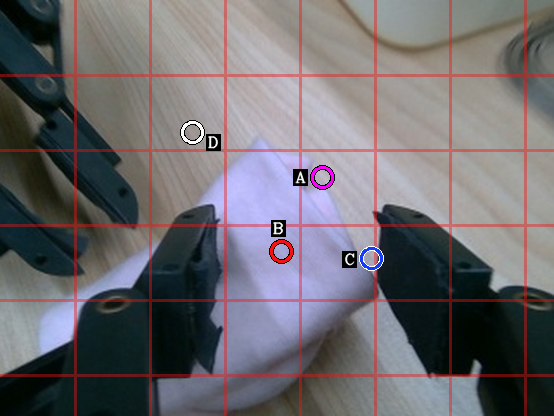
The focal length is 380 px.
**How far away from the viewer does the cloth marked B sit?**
9.0 cm, roughly.

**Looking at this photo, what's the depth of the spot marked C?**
Somewhere near 13.2 cm.

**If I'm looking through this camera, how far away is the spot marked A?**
Roughly 14.8 cm from the viewpoint.

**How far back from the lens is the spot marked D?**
It's 15.6 cm away.

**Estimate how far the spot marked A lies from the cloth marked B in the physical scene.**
Approximately 6.5 cm.

